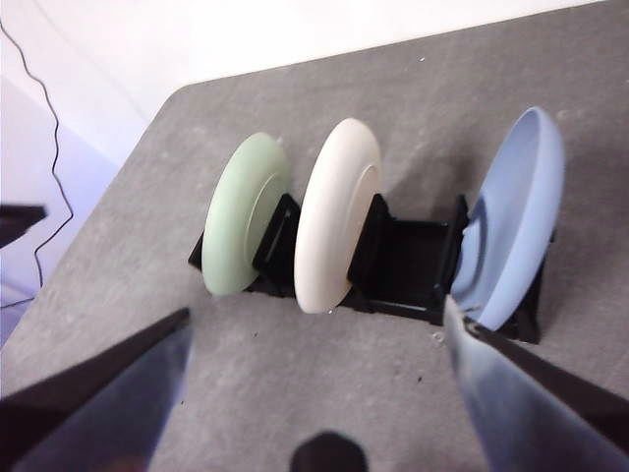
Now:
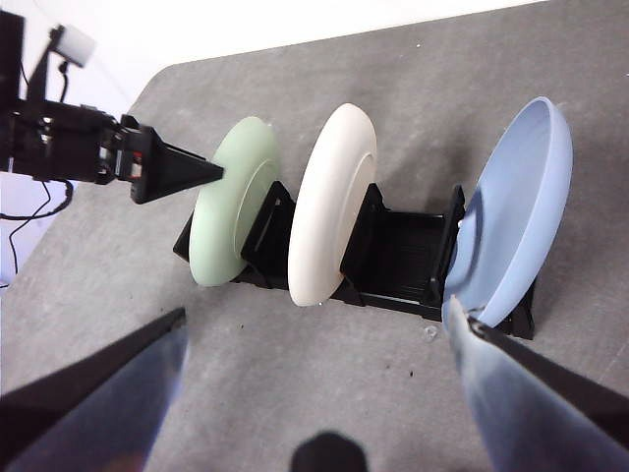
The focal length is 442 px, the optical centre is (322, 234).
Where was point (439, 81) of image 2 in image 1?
[444, 92]
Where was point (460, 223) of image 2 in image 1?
[464, 231]
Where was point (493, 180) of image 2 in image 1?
[495, 188]
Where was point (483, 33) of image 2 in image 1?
[485, 45]
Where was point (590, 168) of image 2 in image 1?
[592, 174]
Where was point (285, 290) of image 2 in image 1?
[294, 298]
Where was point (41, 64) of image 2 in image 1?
moved
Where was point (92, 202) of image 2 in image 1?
[113, 217]
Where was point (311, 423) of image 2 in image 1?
[322, 428]
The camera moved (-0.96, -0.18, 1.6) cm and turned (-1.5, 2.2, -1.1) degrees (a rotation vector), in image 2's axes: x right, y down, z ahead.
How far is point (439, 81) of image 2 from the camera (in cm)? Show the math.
Same point in image 1: (444, 92)
Lens distortion: small
Corrected for the turn = (444, 92) rotated by (1.5, -2.2, 1.1) degrees = (430, 83)
Parallax in x = 430 - 439 = -9 px, too small to triangulate
Depth by eye: about 60.3 cm
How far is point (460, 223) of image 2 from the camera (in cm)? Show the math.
Same point in image 1: (464, 231)
Lens distortion: small
Corrected for the turn = (464, 231) rotated by (1.5, -2.2, 1.1) degrees = (446, 222)
Parallax in x = 446 - 460 = -14 px
Pixels from centre = 446 - 322 = 124 px
Depth = (focal length * move right - pixels from centre * move ahead) / parallax = (442 * (-0.96) - 124 * 1.6) / (-14) = (-424.32 - 198.4) / (-14) = -622.72 / (-14) = 44.5 cm
